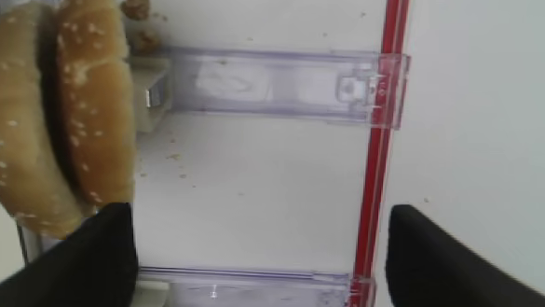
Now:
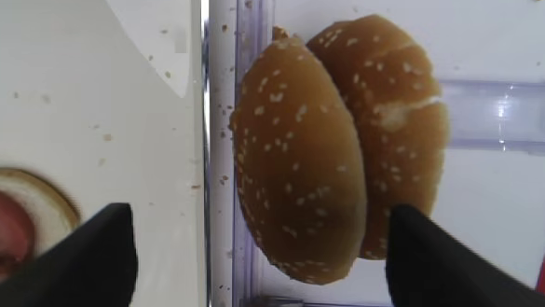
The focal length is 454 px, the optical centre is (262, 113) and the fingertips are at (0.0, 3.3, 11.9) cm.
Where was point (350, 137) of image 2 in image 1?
[25, 93]
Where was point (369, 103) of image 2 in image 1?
[64, 62]
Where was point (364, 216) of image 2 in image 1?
[54, 170]
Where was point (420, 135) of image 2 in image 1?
[100, 93]
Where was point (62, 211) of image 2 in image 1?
out of view
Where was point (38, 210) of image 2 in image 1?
out of view
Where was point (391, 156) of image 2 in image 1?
[78, 112]
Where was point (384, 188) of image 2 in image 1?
[77, 143]
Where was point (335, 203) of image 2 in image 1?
[11, 156]
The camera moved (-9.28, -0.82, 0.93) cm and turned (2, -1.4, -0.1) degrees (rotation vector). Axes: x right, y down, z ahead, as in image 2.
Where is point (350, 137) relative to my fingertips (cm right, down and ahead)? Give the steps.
Same point in image 1: (25, 93)
Lens distortion: small
With the camera's turn undone = (25, 93) rotated by (-2, 1.4, 0.1) degrees = (39, 109)
Disparity in x = 39 - 350 = -311 px
Pixels from centre = 39 - 262 = -223 px
Depth = (focal length * move right - pixels from centre * move ahead) / disparity = (454 * (-9.28) - (-223) * 0.93) / (-311) = (-4213.12 - (-207.39)) / (-311) = -4005.73 / (-311) = 12.9 cm
Right of the camera = (x - centre x) * depth / focal length = (350 - 262) * 12.9 / 454 = 2.5 cm
Down from the camera = (y - centre y) * depth / focal length = (137 - 113) * 12.9 / 454 = 0.7 cm
Offset = (right, down, depth) - fingertips = (2.5, 0.7, 12.9) - (0.0, 3.3, 11.9) = (2.5, -2.6, 1.0) cm
Would the fingertips close on that exact spot? no
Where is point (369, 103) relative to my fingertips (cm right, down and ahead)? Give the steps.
Same point in image 1: (64, 62)
Lens distortion: small
With the camera's turn undone = (64, 62) rotated by (-2, 1.4, 0.1) degrees = (78, 78)
Disparity in x = 78 - 369 = -291 px
Pixels from centre = 78 - 262 = -184 px
Depth = (focal length * move right - pixels from centre * move ahead) / disparity = (454 * (-9.28) - (-184) * 0.93) / (-291) = (-4213.12 - (-171.12)) / (-291) = -4042 / (-291) = 13.9 cm
Right of the camera = (x - centre x) * depth / focal length = (369 - 262) * 13.9 / 454 = 3.3 cm
Down from the camera = (y - centre y) * depth / focal length = (103 - 113) * 13.9 / 454 = -0.3 cm
Offset = (right, down, depth) - fingertips = (3.3, -0.3, 13.9) - (0.0, 3.3, 11.9) = (3.3, -3.6, 2.0) cm
Would the fingertips close on that exact spot? no
